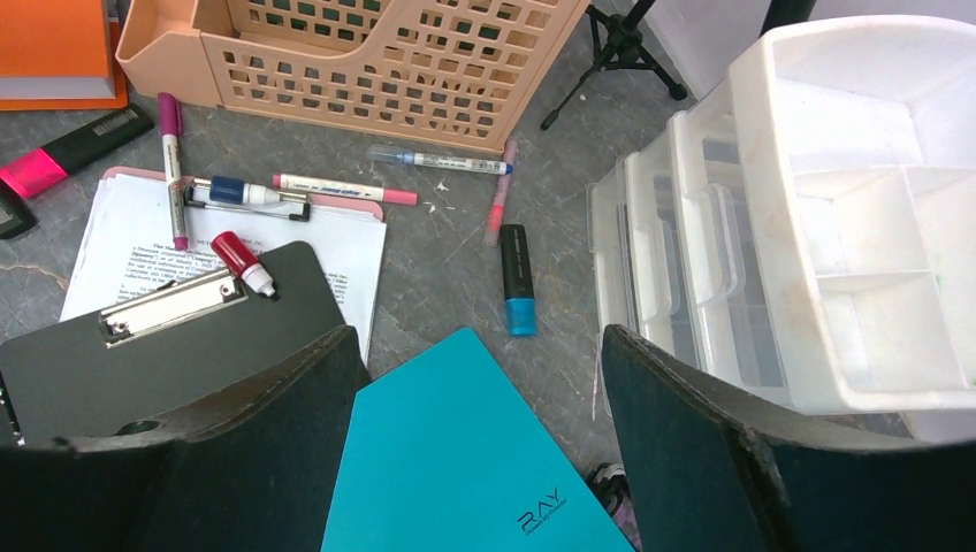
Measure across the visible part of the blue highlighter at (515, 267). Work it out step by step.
Actual span ≈ 10.4 cm
Opposite edges: (511, 225), (523, 335)
Span in the image = √((523 − 511)² + (335 − 225)²) = 111 px
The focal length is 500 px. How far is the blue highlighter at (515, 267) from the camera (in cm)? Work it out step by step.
Distance = focal length × actual span / span in the image = 500 × 10.4 / 111 = 46.8 cm
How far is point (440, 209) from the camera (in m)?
0.464
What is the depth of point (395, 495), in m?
0.358
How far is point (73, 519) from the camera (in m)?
0.050
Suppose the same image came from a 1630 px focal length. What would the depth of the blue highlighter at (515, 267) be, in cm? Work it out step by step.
Distance = focal length × actual span / span in the image = 1630 × 10.4 / 111 = 152.7 cm
